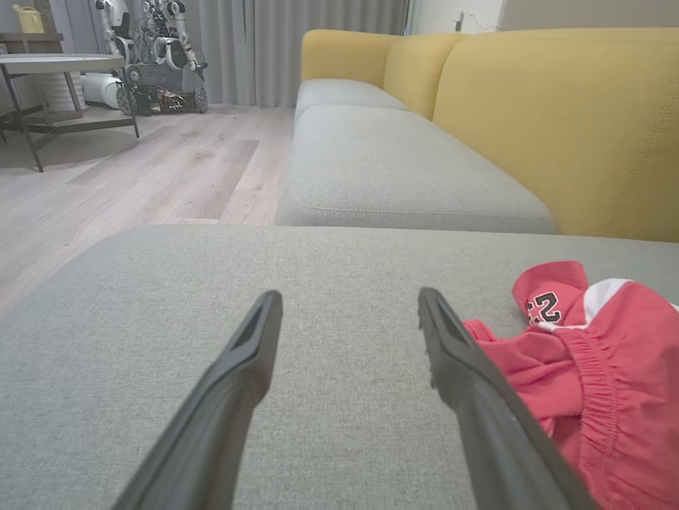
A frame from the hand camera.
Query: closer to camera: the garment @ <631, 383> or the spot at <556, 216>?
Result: The garment @ <631, 383>.
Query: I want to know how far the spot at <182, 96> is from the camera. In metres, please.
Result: Around 2.978 m.
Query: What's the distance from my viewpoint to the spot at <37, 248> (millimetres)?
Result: Around 1070 mm.
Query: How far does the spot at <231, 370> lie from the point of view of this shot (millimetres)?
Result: Around 76 mm.
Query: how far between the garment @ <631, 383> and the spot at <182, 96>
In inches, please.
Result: Around 136.7 in.
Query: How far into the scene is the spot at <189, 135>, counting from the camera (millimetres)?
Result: Around 2372 mm.
